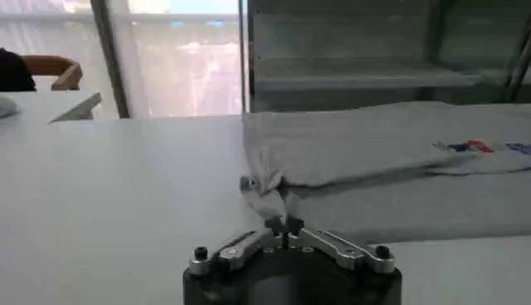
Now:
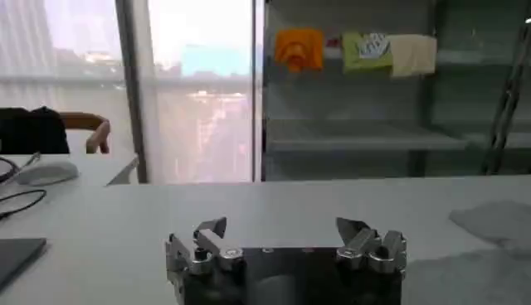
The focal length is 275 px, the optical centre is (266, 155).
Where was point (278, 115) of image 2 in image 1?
[268, 52]
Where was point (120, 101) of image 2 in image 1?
[92, 40]
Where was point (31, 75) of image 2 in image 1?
out of view
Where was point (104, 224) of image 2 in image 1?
[36, 163]
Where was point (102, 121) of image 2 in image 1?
[71, 64]
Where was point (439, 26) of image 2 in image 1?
out of view
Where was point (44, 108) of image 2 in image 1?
[1, 47]
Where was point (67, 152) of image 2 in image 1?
hidden
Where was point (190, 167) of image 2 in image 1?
[177, 115]
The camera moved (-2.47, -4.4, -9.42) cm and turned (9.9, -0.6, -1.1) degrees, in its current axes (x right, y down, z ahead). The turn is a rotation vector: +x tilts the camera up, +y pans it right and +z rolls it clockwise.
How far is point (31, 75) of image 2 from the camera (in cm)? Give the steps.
In image 1: out of view, so can't triangulate
Depth by eye ≈ 152.0 cm
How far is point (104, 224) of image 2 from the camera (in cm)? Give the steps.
In image 1: (36, 163)
Lens distortion: small
Without the rotation = (36, 163) rotated by (-9.9, 0.6, 1.1) degrees = (36, 207)
Shift in x = 36 - 104 = -68 px
Pixels from centre = 36 - 266 = -230 px
Depth = (focal length · move right - pixels from centre · move ahead) / shift = (275 · (-2.47) - (-230) · (-9.42)) / (-68) = (-679.25 - 2166.6) / (-68) = -2845.85 / (-68) = 41.9 cm
